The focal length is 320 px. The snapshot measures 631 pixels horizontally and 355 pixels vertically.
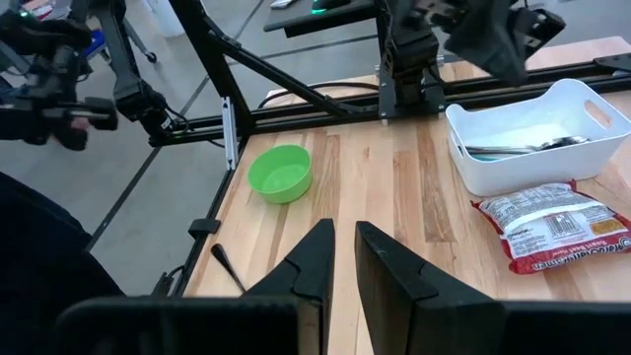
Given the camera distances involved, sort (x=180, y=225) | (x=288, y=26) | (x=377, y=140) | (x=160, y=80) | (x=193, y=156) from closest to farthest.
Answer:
(x=377, y=140) < (x=288, y=26) < (x=180, y=225) < (x=193, y=156) < (x=160, y=80)

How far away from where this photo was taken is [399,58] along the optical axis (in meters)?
0.542

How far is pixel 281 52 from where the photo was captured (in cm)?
303.7

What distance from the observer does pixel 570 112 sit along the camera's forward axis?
48.6 cm

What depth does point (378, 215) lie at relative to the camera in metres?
0.499

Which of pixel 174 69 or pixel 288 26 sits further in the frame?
pixel 174 69

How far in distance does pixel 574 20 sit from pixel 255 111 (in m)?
2.619

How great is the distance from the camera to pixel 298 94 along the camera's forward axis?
0.642 m

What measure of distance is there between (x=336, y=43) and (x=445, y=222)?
2.691m

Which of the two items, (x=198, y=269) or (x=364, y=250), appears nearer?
(x=364, y=250)

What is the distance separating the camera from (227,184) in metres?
0.643

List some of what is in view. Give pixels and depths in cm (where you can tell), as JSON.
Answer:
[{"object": "bin", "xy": [533, 148]}, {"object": "packet", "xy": [552, 222], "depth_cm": 37.7}]

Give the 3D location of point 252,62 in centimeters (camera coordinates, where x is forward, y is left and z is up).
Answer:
(60.6, 12.1, 22.4)

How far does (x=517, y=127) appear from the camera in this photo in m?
0.526

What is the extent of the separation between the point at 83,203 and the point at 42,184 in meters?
0.660

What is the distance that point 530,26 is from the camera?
30.0 centimetres

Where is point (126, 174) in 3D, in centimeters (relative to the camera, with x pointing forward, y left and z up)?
(233.8, 139.9, 4.5)

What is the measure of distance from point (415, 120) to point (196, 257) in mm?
477
